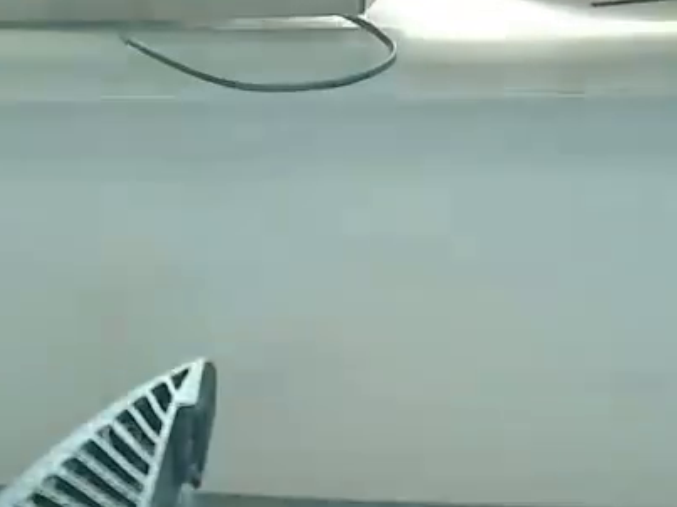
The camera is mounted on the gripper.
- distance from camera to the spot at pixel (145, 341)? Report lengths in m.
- 0.391 m
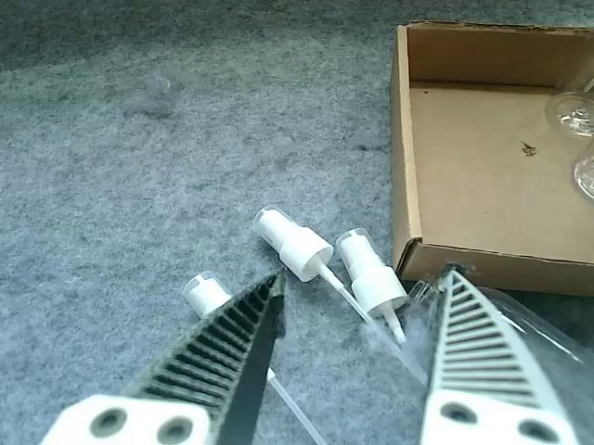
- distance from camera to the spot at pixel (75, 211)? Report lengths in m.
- 0.242 m
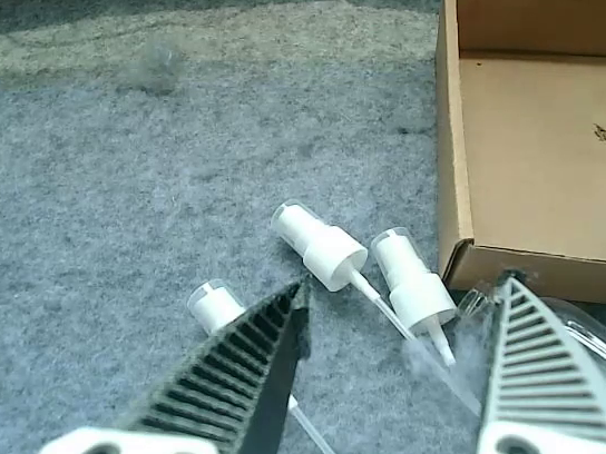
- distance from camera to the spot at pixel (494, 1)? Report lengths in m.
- 0.252 m
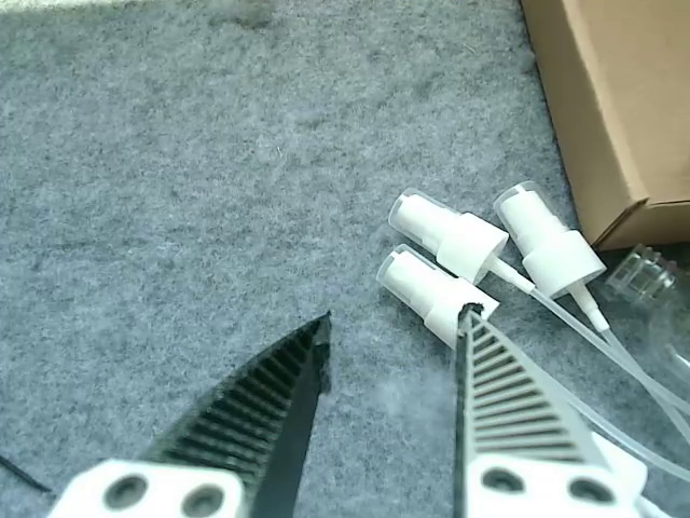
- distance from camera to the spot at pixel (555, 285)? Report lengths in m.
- 0.162 m
